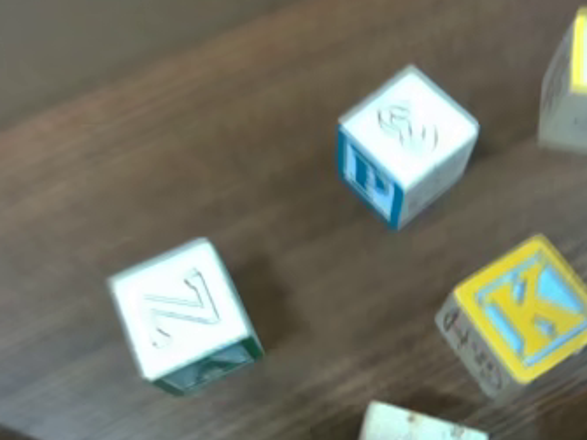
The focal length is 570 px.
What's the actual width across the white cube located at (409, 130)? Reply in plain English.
The white cube located at (409, 130) is approximately 41 mm in width.

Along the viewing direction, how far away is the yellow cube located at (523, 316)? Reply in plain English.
The range from the camera to the yellow cube located at (523, 316) is 147 mm.

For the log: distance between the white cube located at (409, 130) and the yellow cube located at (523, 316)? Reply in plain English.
Between the white cube located at (409, 130) and the yellow cube located at (523, 316), the distance is 63 mm.

